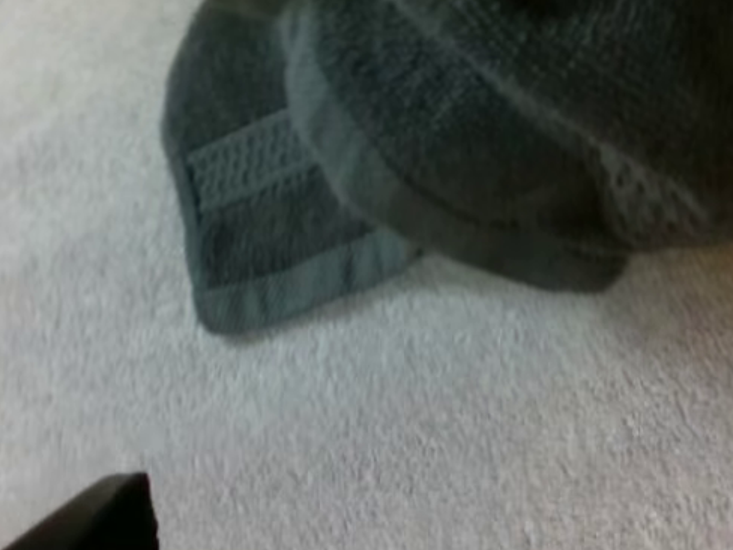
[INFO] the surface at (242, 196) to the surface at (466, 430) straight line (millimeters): 125
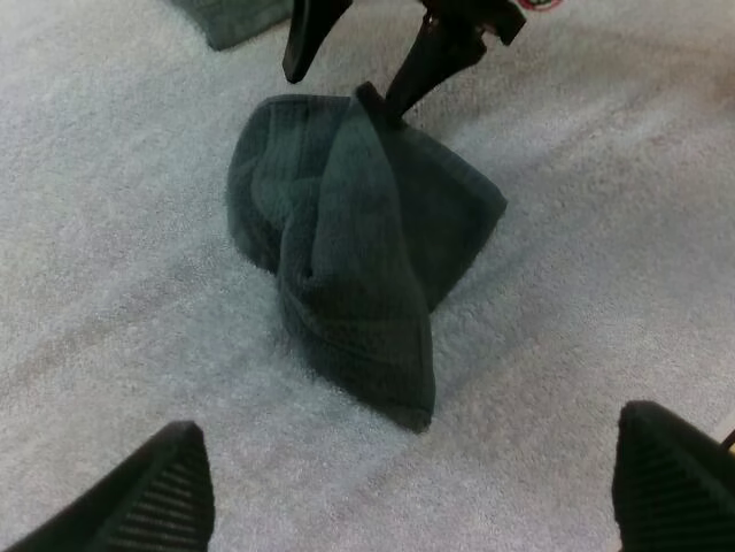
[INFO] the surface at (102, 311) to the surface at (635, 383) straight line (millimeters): 321
